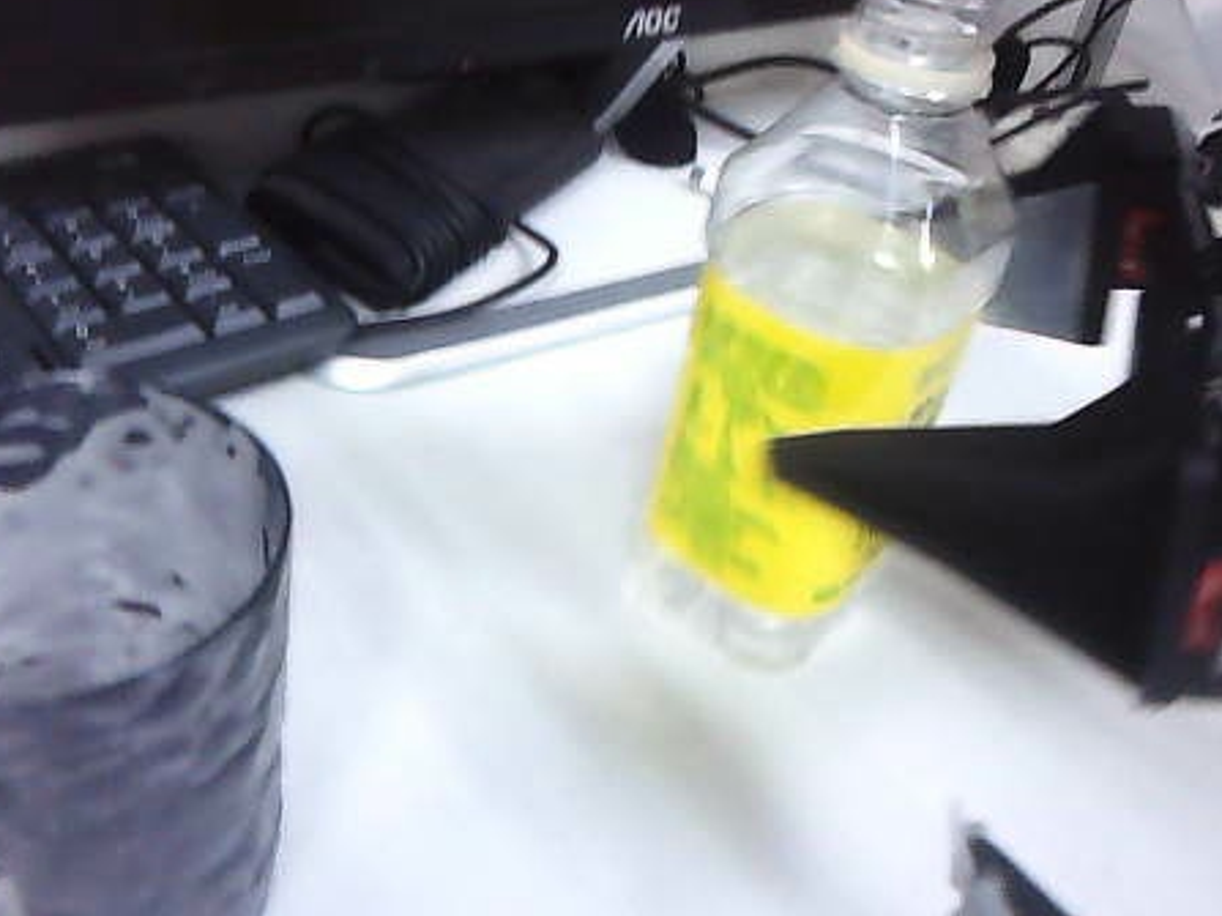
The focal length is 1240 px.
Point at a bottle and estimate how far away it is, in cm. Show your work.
Pixel: (859, 231)
Edges: (708, 246), (958, 358)
Size in the image = sqrt((958 - 708)^2 + (358 - 246)^2) = 274 px
Real size: about 5.7 cm
Depth = focal length * real size / size in the image = 1240 * 5.7 / 274 = 25.8 cm
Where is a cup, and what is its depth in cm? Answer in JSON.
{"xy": [15, 646], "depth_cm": 25.2}
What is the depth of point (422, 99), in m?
0.476
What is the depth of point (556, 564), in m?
0.339
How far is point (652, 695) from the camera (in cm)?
30.7
